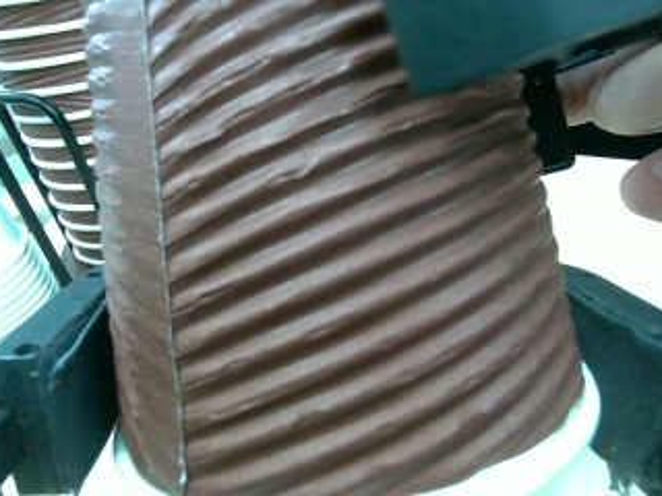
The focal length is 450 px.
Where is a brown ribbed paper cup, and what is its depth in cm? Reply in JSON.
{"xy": [342, 325], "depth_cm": 5.2}
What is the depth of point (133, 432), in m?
0.066
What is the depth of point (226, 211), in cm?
5.3
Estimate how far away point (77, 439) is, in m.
0.070
